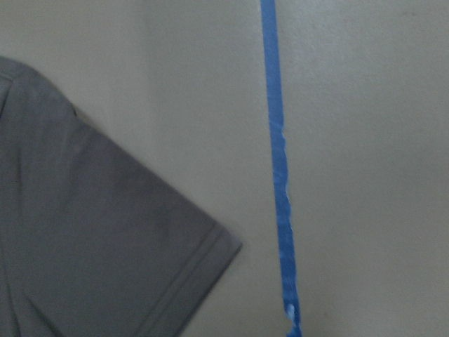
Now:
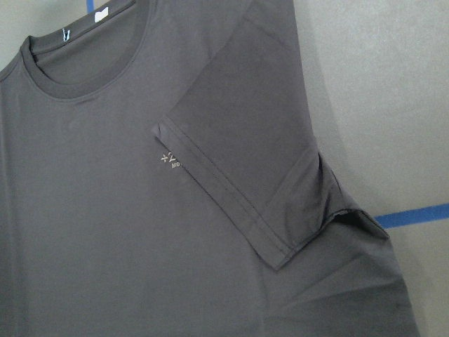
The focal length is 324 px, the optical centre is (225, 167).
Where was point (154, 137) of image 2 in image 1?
out of view
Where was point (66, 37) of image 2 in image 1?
out of view
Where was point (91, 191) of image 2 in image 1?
out of view
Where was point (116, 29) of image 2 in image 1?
out of view
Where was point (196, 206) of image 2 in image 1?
out of view
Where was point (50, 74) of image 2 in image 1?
out of view
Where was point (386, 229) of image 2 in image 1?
out of view
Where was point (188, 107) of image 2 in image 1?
out of view
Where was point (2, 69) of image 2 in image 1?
out of view
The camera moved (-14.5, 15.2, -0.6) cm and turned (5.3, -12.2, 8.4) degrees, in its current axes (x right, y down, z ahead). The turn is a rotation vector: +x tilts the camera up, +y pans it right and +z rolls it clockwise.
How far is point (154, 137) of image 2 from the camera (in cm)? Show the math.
Same point in image 1: out of view, so can't triangulate
Depth by eye ≈ 32.4 cm
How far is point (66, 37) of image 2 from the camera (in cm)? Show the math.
Same point in image 1: out of view, so can't triangulate
Depth by eye ≈ 38.9 cm
